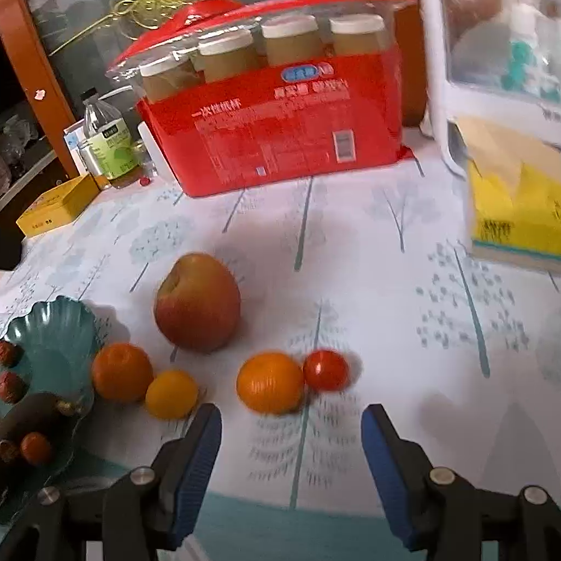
Prompt: I need to know which of the plate located at 57,336 and the yellow tissue pack located at 530,213 is farther from the camera.
Response: The plate

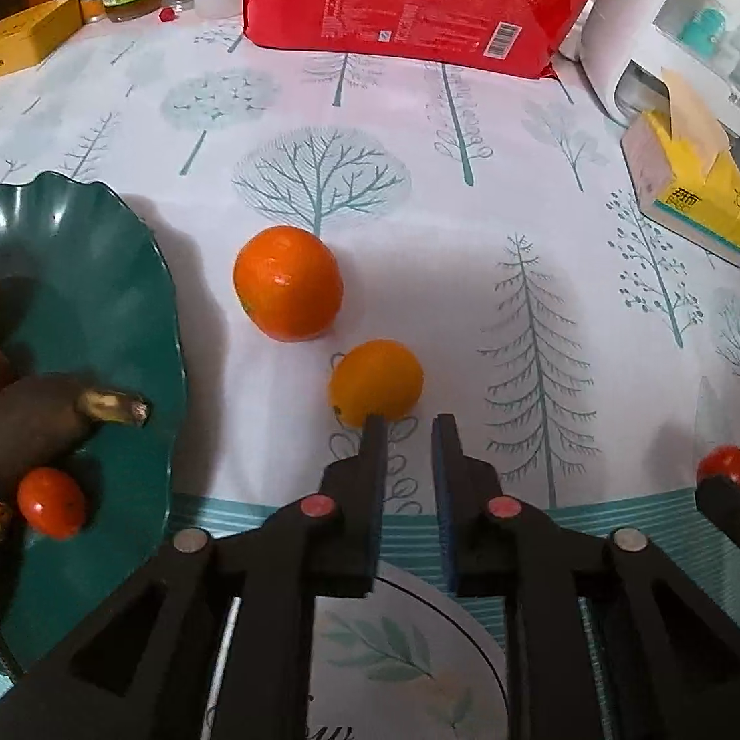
Prompt: I need to know which of the small orange citrus fruit located at 287,279 and the yellow tissue pack located at 699,198 is farther from the camera.
Response: The yellow tissue pack

